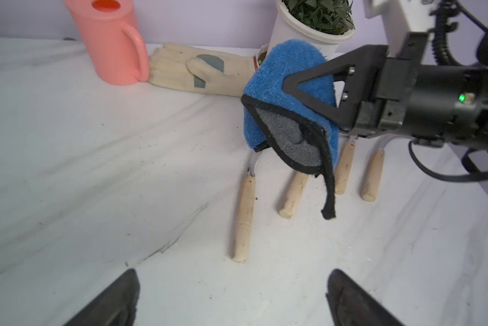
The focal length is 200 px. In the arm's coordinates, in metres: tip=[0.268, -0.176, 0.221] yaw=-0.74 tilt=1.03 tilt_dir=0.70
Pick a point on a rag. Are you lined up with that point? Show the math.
Rag: pixel (277, 86)
Going straight down, the gripper lands at: (206, 292)
Offset right in the image ≈ 0.049 m
Offset up in the image ≈ 0.172 m
Image right, in the arm's axes = (cos(yaw), sin(yaw)) = (cos(-0.74), sin(-0.74)) = (0.738, -0.674)
Image up, in the arm's axes = (-sin(yaw), cos(yaw)) = (0.674, 0.738)
Move = offset right × image right + offset up × image up = 0.049 × (0.738, -0.674) + 0.172 × (0.674, 0.738) = (0.152, 0.094) m
Goal = tip + move = (0.268, -0.176) + (0.152, 0.094) = (0.420, -0.082) m
Distance to move = √(0.152² + 0.094²) = 0.179 m
Lined up (within 0.02 m)? 0.179 ≥ 0.02, so no
